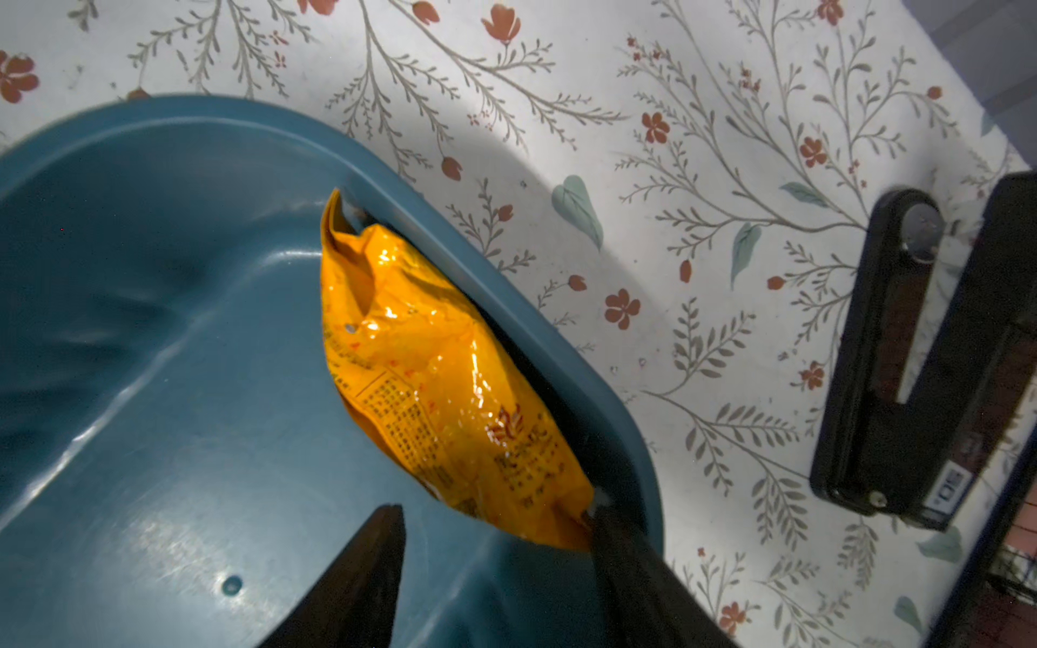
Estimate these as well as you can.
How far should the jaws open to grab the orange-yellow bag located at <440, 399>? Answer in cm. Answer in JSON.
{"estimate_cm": 4.4}

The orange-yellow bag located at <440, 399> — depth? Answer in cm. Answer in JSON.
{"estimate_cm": 9.5}

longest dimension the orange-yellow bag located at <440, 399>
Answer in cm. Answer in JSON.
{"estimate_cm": 9.4}

